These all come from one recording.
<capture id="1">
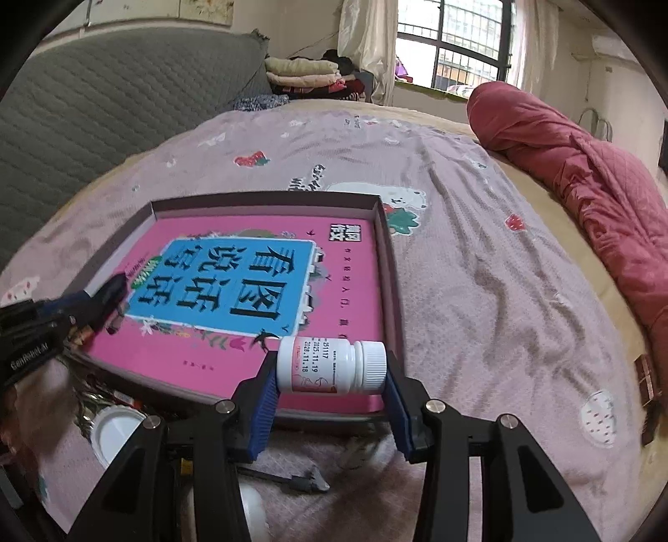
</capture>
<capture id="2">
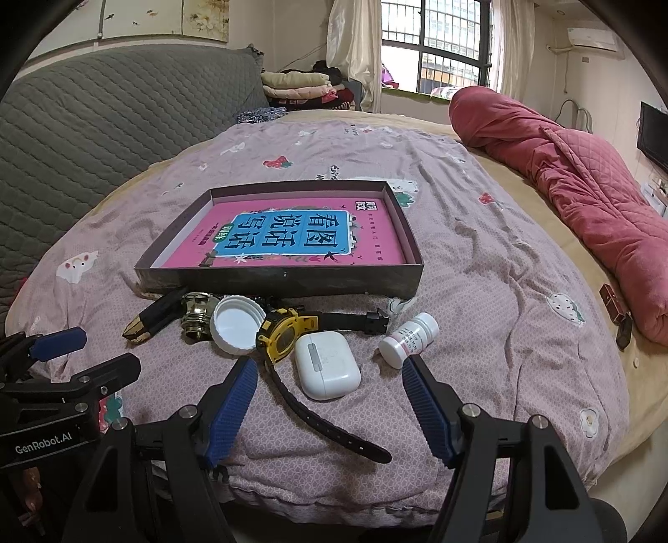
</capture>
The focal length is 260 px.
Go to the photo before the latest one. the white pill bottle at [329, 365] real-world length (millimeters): 44
